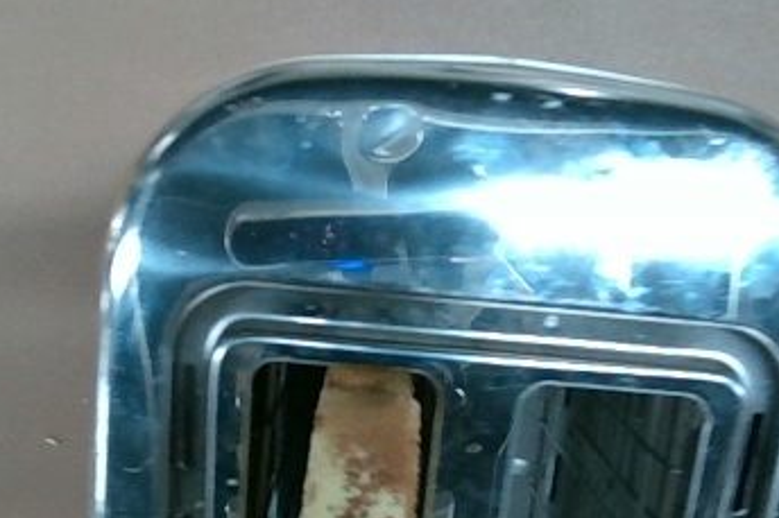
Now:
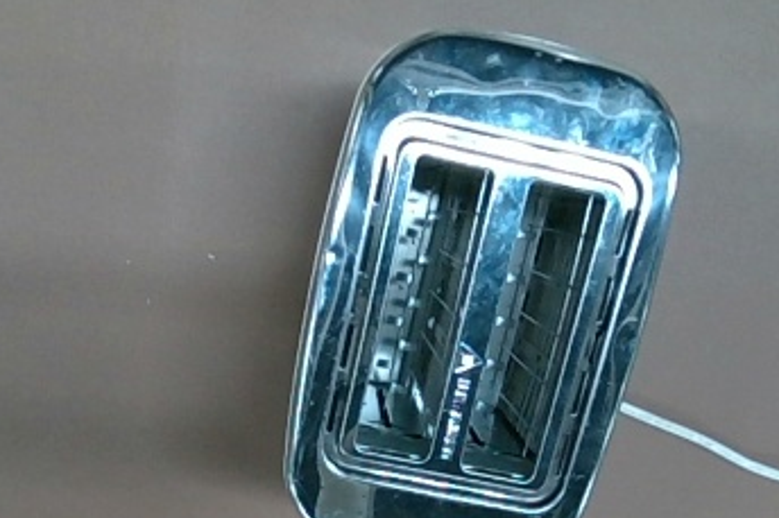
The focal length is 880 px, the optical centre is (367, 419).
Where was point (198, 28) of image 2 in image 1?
out of view
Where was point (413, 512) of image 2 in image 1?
out of view
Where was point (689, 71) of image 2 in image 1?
out of view
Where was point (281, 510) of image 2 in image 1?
out of view
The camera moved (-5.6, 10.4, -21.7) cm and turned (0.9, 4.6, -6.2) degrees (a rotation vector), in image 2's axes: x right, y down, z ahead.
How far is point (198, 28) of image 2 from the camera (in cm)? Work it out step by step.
In image 1: out of view, so can't triangulate
Depth ≈ 53.2 cm
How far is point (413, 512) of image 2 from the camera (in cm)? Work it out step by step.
In image 1: out of view, so can't triangulate
Depth ≈ 42.4 cm
